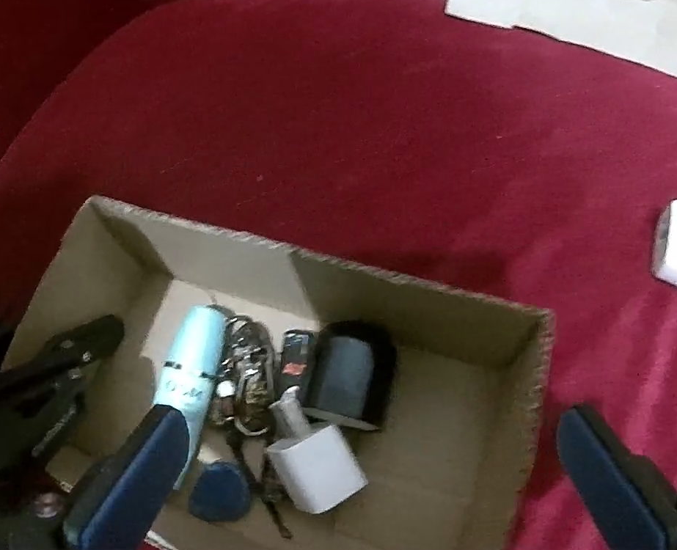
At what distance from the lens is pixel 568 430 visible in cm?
9.6

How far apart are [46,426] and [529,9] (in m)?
0.41

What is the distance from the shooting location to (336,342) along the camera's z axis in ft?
0.59

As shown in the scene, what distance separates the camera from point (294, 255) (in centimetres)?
16.5

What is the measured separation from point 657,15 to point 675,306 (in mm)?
261

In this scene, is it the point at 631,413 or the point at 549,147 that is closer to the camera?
the point at 631,413

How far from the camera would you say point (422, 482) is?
0.18 meters

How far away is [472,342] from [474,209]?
0.09 meters

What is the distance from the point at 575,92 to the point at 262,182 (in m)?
0.22

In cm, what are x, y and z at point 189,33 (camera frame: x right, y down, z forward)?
(-14.7, -22.9, 37.0)

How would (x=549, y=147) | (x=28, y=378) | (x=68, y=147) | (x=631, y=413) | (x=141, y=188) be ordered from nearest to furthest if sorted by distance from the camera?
(x=28, y=378) < (x=631, y=413) < (x=549, y=147) < (x=141, y=188) < (x=68, y=147)

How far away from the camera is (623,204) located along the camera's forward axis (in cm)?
22.3

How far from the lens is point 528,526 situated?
167mm

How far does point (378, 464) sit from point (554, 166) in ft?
0.63

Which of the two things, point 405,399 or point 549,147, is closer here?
point 405,399

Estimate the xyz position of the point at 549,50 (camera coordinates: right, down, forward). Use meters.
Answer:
(0.157, -0.173, 0.286)

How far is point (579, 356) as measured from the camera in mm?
195

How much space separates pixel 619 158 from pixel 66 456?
1.142 ft

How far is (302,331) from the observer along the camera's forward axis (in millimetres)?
211

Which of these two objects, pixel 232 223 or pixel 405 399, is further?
pixel 232 223

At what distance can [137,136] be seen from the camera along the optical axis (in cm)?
31.0

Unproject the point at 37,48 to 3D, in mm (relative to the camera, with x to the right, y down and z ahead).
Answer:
(-318, -231, 345)

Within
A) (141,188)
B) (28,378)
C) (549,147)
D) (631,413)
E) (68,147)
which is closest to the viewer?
(28,378)
